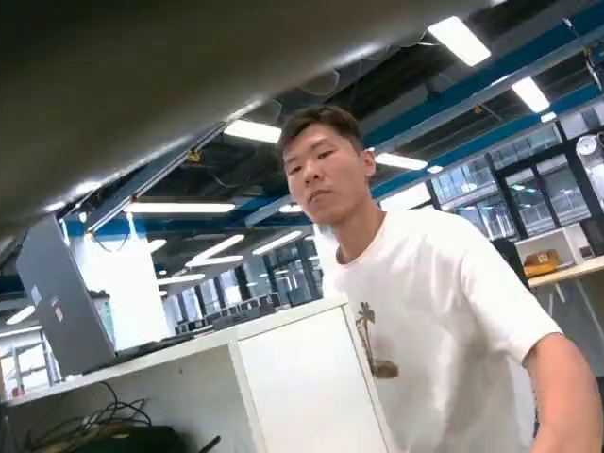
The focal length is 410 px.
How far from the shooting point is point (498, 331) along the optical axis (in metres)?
0.654

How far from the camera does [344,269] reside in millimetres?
846

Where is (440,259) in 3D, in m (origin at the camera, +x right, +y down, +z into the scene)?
(0.260, 0.061, 0.744)

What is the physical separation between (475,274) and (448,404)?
0.811 feet

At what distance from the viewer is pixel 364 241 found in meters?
0.822

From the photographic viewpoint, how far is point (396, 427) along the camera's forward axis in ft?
2.536

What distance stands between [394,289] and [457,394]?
0.224 metres

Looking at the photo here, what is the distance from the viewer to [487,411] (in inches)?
28.43

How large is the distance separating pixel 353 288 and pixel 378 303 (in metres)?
0.063

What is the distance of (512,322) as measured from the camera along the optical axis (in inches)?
25.10

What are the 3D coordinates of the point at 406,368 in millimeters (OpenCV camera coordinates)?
(202, 275, 766)

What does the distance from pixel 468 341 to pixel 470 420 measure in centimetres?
14.8

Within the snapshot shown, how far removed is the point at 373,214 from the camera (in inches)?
32.41

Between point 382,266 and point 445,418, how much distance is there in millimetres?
304

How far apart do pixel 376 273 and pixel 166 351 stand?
1.415ft

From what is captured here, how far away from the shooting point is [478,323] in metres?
0.719

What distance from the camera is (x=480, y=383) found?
72.5 cm

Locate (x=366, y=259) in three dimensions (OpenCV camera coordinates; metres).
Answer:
(0.132, 0.066, 0.818)
